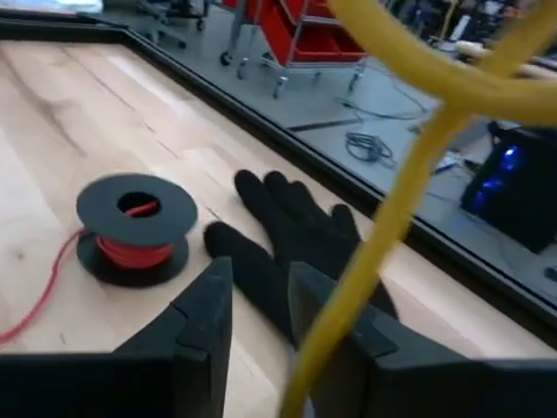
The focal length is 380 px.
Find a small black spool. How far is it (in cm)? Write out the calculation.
Position in the image: (123, 192)
Opposite edges: (136, 174), (136, 287)
Size in pixels = 287 - 174 = 113 px
Actual size ≈ 6.9 cm
Distance from the camera = focal length × actual size / size in pixels = 380 × 6.9 / 113 = 23.2 cm
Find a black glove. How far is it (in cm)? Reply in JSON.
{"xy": [313, 238], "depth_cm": 25.6}
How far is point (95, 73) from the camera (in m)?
0.452
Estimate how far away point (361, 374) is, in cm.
6.3
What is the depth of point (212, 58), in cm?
331.0
